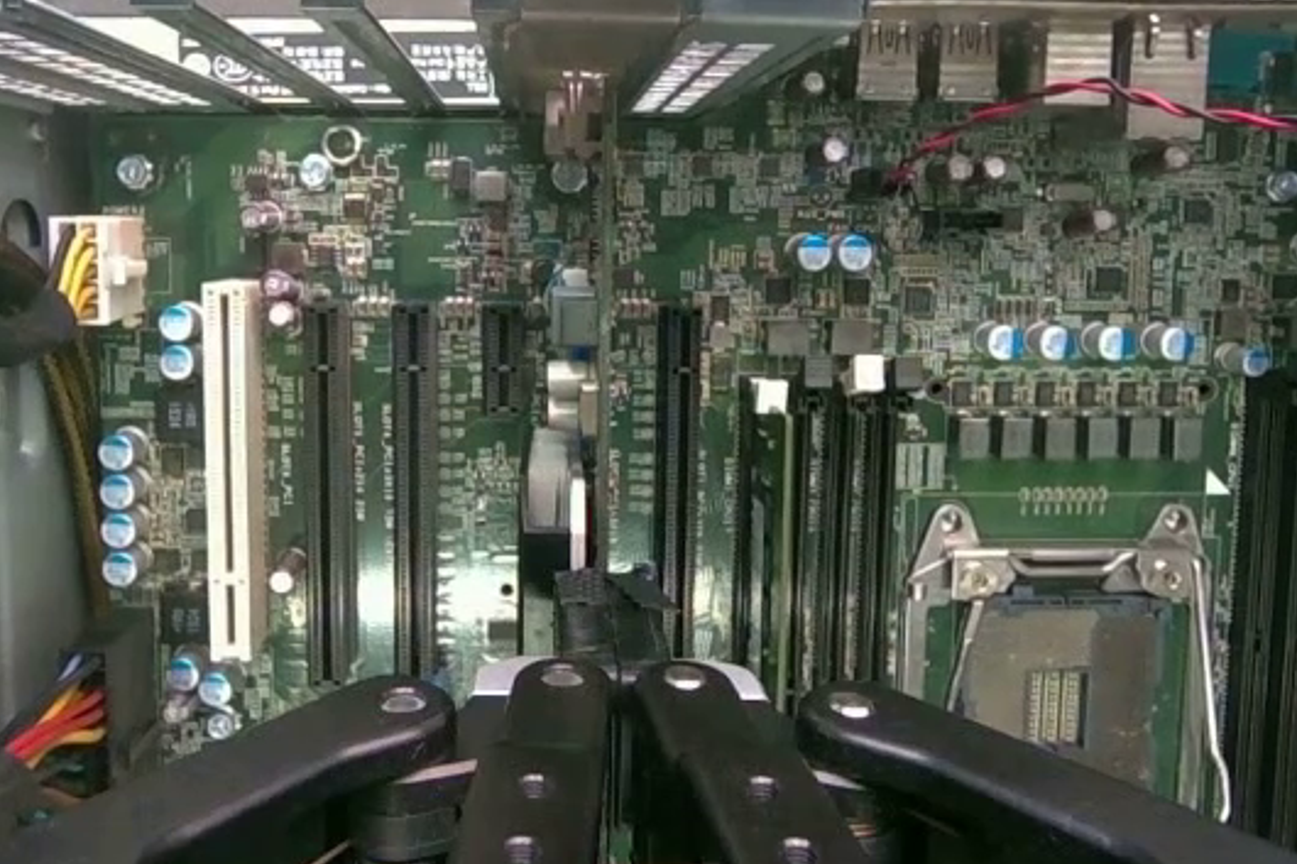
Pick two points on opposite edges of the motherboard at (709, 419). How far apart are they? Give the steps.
Real size ≈ 27.4 cm
Endpoints: (104, 387), (1243, 449)
Size in pixels = sqrt((1243 - 104)^2 + (449 - 387)^2) = 1141 px
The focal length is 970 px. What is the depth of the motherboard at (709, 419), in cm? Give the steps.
Distance = focal length * real size / size in pixels = 970 * 27.4 / 1141 = 23.3 cm
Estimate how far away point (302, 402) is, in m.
0.226
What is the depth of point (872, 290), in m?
0.228
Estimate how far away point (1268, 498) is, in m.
0.232
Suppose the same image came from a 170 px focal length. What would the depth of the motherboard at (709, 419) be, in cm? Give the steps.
Distance = focal length * real size / size in pixels = 170 * 27.4 / 1141 = 4.1 cm
